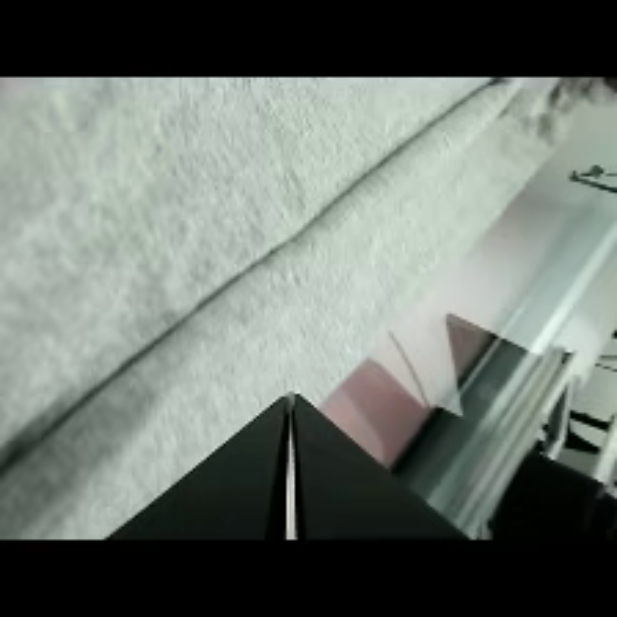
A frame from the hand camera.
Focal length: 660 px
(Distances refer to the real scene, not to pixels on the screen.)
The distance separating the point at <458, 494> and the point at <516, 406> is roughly 12.9 cm.
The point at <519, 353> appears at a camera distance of 59.9 cm.
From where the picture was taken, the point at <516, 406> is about 67.1 cm away.
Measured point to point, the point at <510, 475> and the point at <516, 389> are 8.0 cm apart.
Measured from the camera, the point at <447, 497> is 56.1 cm away.
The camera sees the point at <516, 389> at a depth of 62.2 cm.
